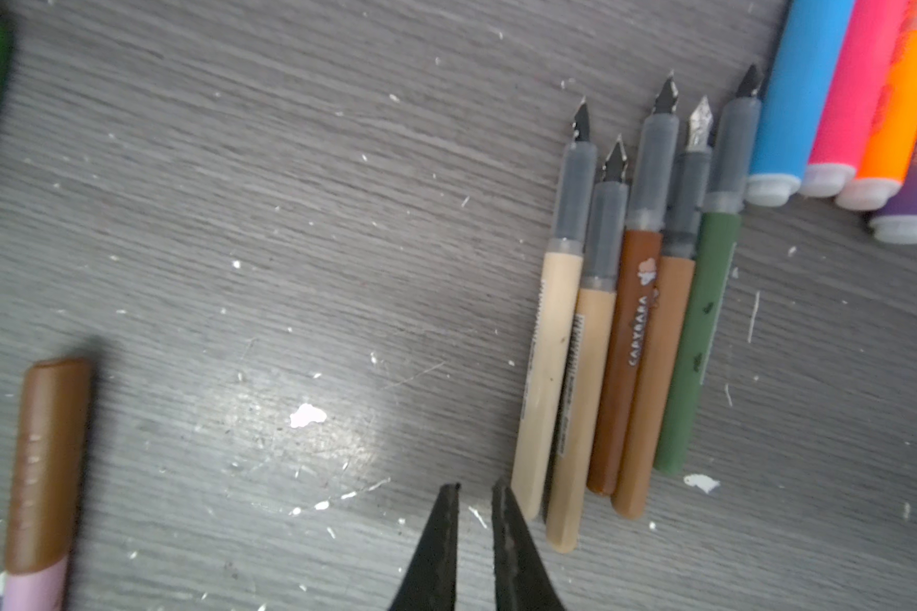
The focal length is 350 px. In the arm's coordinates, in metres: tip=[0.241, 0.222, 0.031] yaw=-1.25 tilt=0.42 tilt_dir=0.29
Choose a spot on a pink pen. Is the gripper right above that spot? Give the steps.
Pink pen: at (881, 3)
Spot straight below the gripper: (474, 459)
Gap right in the image ≈ 0.119 m
Gap up in the image ≈ 0.129 m
Image right, in the arm's axes = (cos(yaw), sin(yaw)) = (cos(-1.25), sin(-1.25)) = (0.315, -0.949)
Image up, in the arm's axes = (-sin(yaw), cos(yaw)) = (0.949, 0.315)
Move = gap right × image right + gap up × image up = 0.119 × (0.315, -0.949) + 0.129 × (0.949, 0.315) = (0.160, -0.072) m
Goal = tip + move = (0.241, 0.222) + (0.160, -0.072) = (0.401, 0.150) m
Distance to move = √(0.160² + (-0.072)²) = 0.175 m
Lined up (within 0.02 m)? 0.175 ≥ 0.02, so no
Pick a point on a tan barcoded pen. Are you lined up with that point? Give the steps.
Tan barcoded pen: at (603, 244)
Spot straight below the gripper: (474, 459)
Gap right in the image ≈ 0.039 m
Gap up in the image ≈ 0.065 m
Image right, in the arm's axes = (cos(yaw), sin(yaw)) = (cos(-1.25), sin(-1.25)) = (0.315, -0.949)
Image up, in the arm's axes = (-sin(yaw), cos(yaw)) = (0.949, 0.315)
Move = gap right × image right + gap up × image up = 0.039 × (0.315, -0.949) + 0.065 × (0.949, 0.315) = (0.074, -0.017) m
Goal = tip + move = (0.241, 0.222) + (0.074, -0.017) = (0.315, 0.205) m
Distance to move = √(0.074² + (-0.017)²) = 0.076 m
Lined up (within 0.02 m)? 0.076 ≥ 0.02, so no
